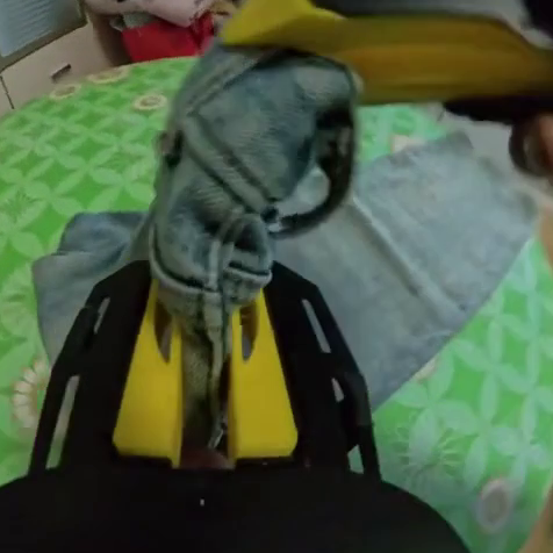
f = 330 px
Prompt: Can you tell if point (x=108, y=138) is more than 93 cm away from the camera?
Response: No.

Prompt: Could you estimate how far point (x=15, y=205) is from the camera? (in centimeters) Just the number.
Response: 36.5

Prompt: Point (x=435, y=256) and point (x=439, y=208): how much farther off is the second one? (in centimeters) Just the number.
Response: 7.9

Prompt: Judging from the image, how far is point (x=15, y=205) from point (x=478, y=318)? (in centimeters) Just the number.
Response: 66.5

Prompt: Give an estimate of the distance between point (x=85, y=189) and point (x=108, y=138). (in centimeters) Just the number.
Response: 13.8

Prompt: What distance separates point (x=85, y=189) from the camera? (in centimeters) Just the number.
Response: 40.6

Prompt: Can you tell how far point (x=403, y=350) is from the camera? (in centimeters) Just the number.
Response: 35.4

